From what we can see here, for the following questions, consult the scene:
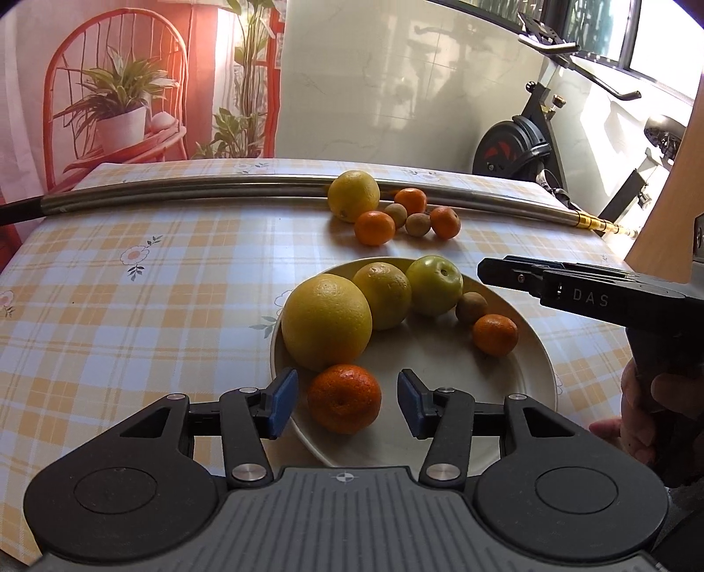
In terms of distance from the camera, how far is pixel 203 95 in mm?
721

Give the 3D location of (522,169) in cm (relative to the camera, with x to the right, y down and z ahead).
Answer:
(69.1, -50.3, 108.3)

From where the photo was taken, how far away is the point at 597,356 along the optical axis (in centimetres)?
25.4

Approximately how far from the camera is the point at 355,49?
108.5 cm

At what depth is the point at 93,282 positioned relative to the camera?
23.7 cm

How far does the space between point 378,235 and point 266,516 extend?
29.0cm

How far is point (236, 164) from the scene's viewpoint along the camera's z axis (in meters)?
0.45

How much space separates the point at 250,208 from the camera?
0.35m

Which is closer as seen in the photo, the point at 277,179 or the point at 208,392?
the point at 208,392

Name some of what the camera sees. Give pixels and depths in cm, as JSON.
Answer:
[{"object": "plate", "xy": [524, 379], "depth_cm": 21.5}, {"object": "metal pole", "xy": [198, 192], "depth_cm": 34.7}, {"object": "big yellow grapefruit", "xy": [327, 321], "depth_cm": 17.6}, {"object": "tangerine", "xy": [344, 398], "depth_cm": 16.0}, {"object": "green apple", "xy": [434, 286], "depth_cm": 23.4}, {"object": "brown kiwi", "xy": [471, 308], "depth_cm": 24.2}]

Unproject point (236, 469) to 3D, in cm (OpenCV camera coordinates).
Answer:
(-2.3, 3.7, 6.1)

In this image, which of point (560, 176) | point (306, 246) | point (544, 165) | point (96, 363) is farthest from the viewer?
point (544, 165)

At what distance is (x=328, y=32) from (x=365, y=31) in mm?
156

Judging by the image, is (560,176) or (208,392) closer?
(208,392)

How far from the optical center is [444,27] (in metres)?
1.04

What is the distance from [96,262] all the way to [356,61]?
132.8 cm

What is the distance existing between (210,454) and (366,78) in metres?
1.47

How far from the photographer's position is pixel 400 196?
0.37m
